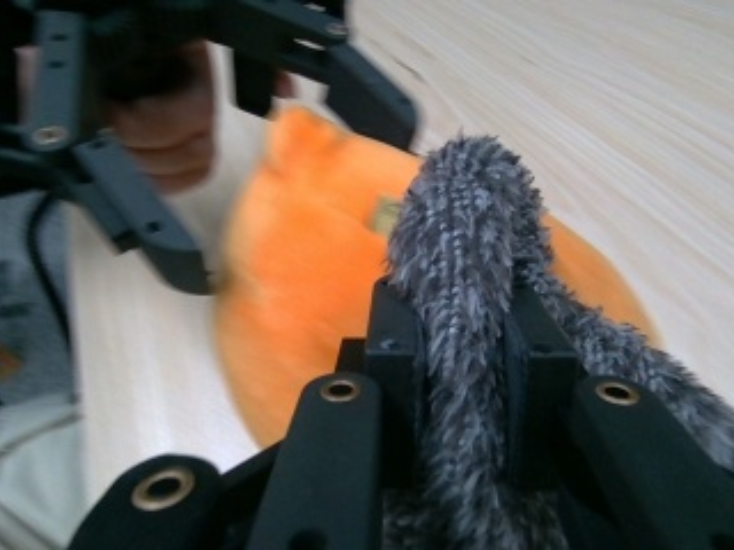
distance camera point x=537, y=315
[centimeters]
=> 8.1
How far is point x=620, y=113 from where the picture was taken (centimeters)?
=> 31.5
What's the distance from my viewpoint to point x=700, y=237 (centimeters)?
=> 23.7
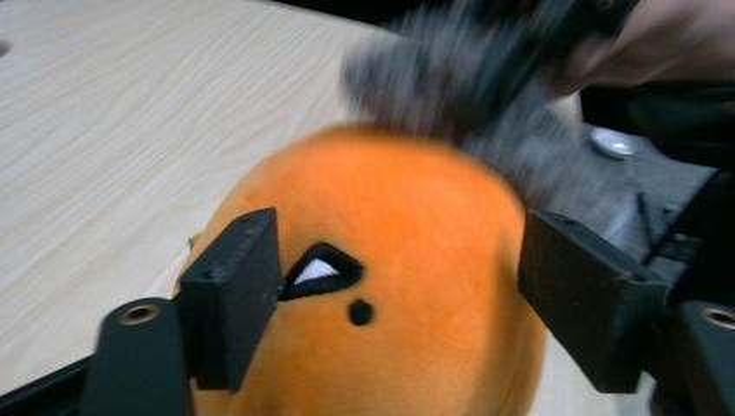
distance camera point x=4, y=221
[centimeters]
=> 20.7
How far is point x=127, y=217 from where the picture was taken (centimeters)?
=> 21.7
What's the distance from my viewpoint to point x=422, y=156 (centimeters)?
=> 13.0
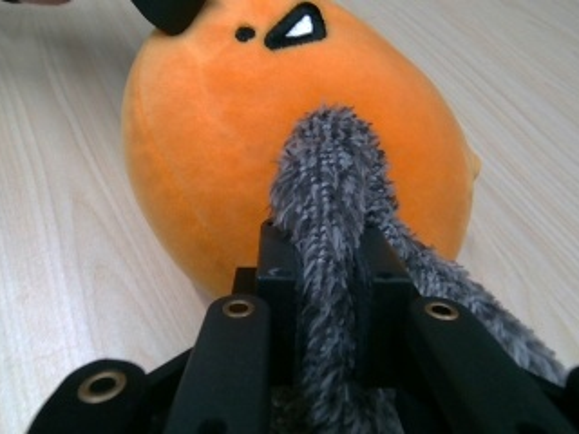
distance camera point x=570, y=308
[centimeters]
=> 20.5
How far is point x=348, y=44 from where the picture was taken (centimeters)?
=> 12.2
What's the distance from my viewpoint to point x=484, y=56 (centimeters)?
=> 32.7
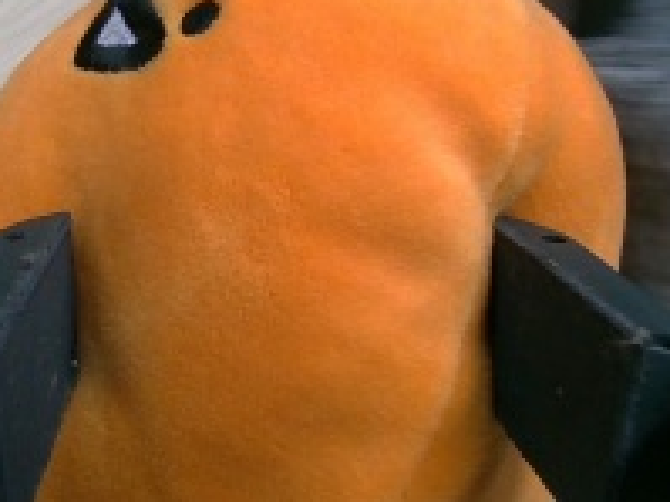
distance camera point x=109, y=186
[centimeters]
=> 8.7
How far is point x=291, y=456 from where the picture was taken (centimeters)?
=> 9.1
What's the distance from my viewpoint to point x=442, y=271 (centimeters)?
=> 8.3
